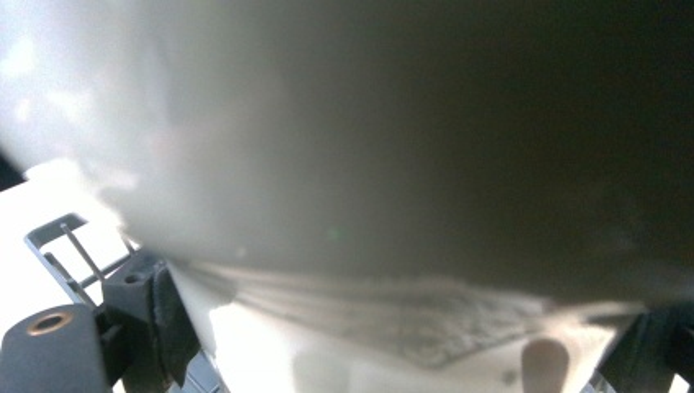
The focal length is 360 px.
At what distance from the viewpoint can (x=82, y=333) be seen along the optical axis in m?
0.062

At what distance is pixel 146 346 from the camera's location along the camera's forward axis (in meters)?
0.069

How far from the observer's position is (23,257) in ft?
0.996

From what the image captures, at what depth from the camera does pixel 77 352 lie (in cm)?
5.9

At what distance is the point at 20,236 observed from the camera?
0.326 m

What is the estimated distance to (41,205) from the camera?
363 mm

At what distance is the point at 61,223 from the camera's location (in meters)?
0.175
